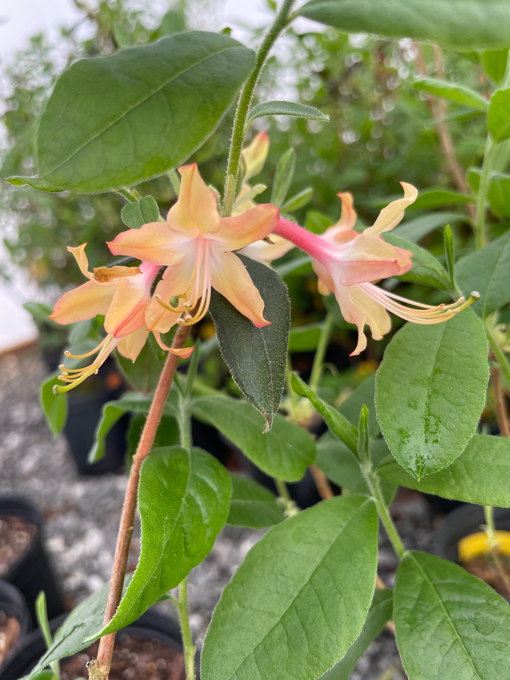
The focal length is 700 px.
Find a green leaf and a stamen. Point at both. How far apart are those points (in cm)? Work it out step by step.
Green leaf: pixel (136, 110), depth: about 16.1 cm
Stamen: pixel (415, 313), depth: about 21.2 cm
Offset in the image plane: about 8.8 cm
Depth offset = 21.2 - 16.1 = 5.1 cm
Total distance = sqrt(offset in the image plane^2 + depth offset^2) = sqrt(8.8^2 + 5.1^2) = 10.2 cm
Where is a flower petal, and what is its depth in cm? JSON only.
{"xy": [366, 260], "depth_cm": 19.4}
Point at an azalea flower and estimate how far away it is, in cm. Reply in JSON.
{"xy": [366, 266], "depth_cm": 19.5}
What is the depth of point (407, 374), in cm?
21.3
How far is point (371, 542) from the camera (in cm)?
21.1
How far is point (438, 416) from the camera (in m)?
0.201
